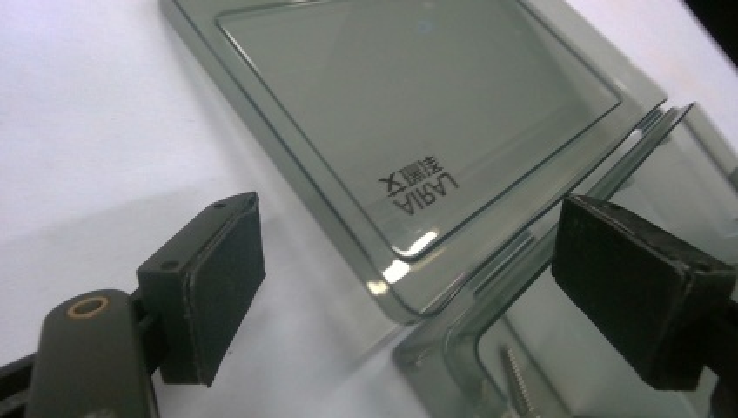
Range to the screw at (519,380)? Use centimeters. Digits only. 13
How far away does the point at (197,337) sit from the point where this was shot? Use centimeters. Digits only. 6
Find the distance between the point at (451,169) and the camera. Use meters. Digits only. 0.16
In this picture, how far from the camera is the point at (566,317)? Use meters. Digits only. 0.15
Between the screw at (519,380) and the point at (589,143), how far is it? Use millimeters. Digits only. 135
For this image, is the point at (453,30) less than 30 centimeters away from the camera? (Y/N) Y
